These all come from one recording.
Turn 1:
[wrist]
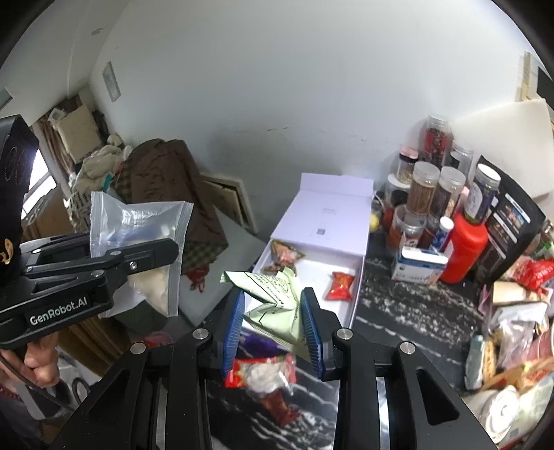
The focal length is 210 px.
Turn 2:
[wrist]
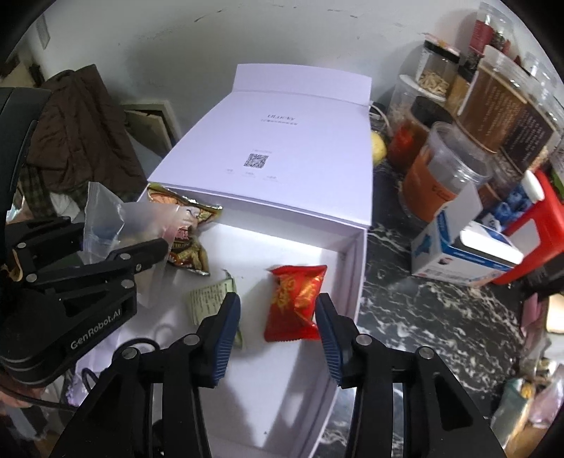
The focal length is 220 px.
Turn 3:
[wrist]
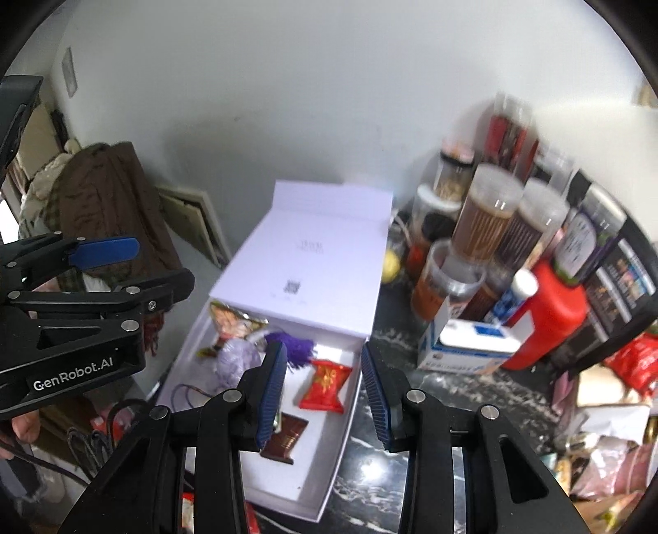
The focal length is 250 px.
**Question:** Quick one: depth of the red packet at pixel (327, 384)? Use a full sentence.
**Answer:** From the look of it, the red packet at pixel (327, 384) is 0.278 m from the camera.

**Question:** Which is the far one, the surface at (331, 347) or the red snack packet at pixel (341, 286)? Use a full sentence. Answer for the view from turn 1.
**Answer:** Comparing the red snack packet at pixel (341, 286) and the surface at (331, 347), the more distant object is the red snack packet at pixel (341, 286).

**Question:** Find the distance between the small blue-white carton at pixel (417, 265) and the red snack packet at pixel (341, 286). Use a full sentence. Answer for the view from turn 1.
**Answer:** Measured in 3D, the distance from the small blue-white carton at pixel (417, 265) to the red snack packet at pixel (341, 286) is 0.173 m.

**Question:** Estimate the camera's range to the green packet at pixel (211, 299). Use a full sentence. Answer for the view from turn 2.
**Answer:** The range from the camera to the green packet at pixel (211, 299) is 0.178 m.

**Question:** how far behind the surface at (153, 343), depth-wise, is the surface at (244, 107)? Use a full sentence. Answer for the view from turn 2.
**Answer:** Relative to the surface at (153, 343), the surface at (244, 107) is further back by 0.083 m.

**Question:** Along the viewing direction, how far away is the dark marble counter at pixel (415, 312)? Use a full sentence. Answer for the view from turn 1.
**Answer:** Seen from the camera, the dark marble counter at pixel (415, 312) lies at a depth of 0.361 m.

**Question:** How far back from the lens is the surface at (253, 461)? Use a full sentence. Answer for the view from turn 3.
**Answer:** From the look of it, the surface at (253, 461) is 0.240 m from the camera.

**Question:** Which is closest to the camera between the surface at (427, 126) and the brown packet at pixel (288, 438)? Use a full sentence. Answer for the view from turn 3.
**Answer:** Comparing how far the surface at (427, 126) and the brown packet at pixel (288, 438) are from the camera, the nearer is the brown packet at pixel (288, 438).

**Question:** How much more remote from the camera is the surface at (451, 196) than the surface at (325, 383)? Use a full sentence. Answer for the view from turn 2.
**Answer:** The depth offset of the surface at (451, 196) relative to the surface at (325, 383) is 0.025 m.

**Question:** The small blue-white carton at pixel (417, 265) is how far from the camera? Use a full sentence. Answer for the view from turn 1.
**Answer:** The distance between the lens and the small blue-white carton at pixel (417, 265) is 0.370 m.

